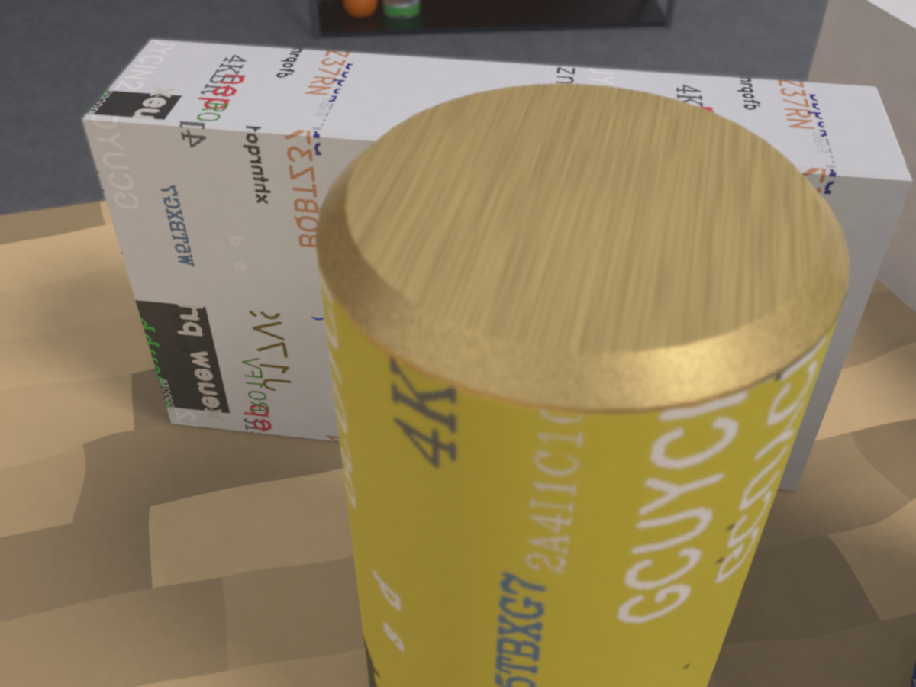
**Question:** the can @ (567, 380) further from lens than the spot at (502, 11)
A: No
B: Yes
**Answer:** A

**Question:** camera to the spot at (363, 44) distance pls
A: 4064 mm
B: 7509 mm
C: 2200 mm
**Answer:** C

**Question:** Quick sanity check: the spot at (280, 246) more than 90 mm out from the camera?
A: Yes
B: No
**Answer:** A

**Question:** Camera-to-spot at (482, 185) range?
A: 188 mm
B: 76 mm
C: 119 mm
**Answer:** C

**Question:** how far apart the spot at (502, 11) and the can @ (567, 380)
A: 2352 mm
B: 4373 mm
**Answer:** A

